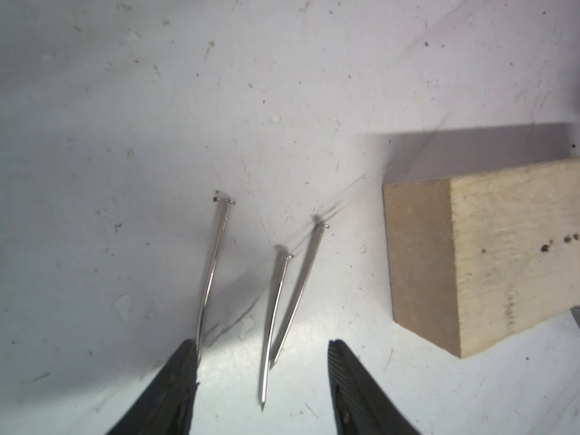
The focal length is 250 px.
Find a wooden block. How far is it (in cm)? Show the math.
Position in the image: (506, 248)
Endpoints: (498, 170), (521, 331)
Apparent size = sqrt((521 - 498)^2 + (331 - 170)^2) = 163 px
Real size: about 7.9 cm
Depth = focal length * real size / apparent size = 250 * 7.9 / 163 = 12.1 cm
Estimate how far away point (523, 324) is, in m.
0.13
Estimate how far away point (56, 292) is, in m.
0.10
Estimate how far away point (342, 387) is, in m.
0.08
